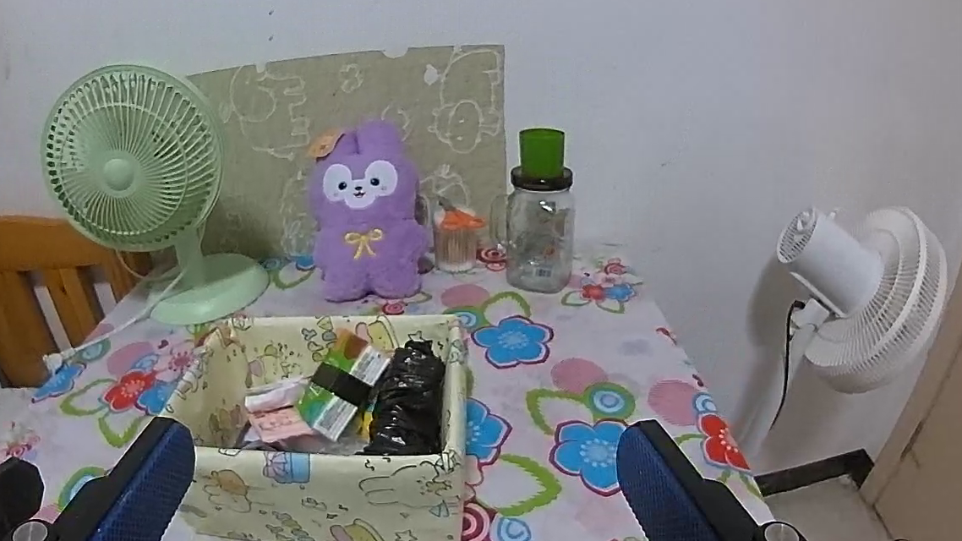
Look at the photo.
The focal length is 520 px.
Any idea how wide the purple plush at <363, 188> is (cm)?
12.4 centimetres
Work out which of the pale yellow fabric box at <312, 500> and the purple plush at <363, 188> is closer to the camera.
the pale yellow fabric box
